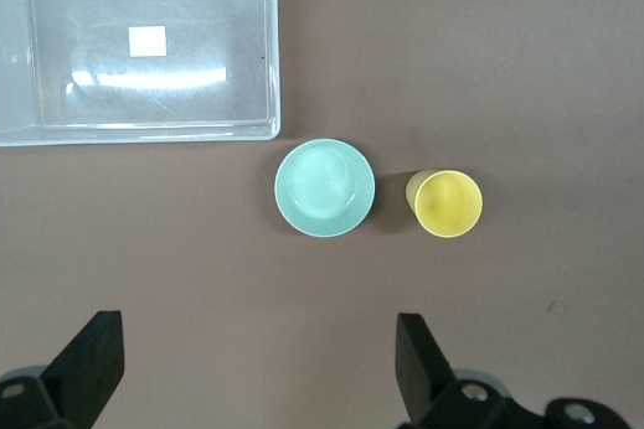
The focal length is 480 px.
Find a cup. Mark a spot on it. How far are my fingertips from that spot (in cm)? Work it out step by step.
Where the fingertips would meet: pixel (259, 343), depth ≈ 16.4 cm
Cup: pixel (447, 202), depth ≈ 59.8 cm
Forward = object depth − fingertip depth = 59.8 − 16.4 = 43.4 cm
Right of the fingertips ≈ 20.7 cm
Down from the fingertips ≈ -1.1 cm
Total distance = √(forward² + right² + down²) = √(43.4² + 20.7² + (-1.1)²) = 48.1 cm
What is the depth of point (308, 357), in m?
0.647
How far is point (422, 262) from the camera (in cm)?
63.3
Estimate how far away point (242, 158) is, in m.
0.613
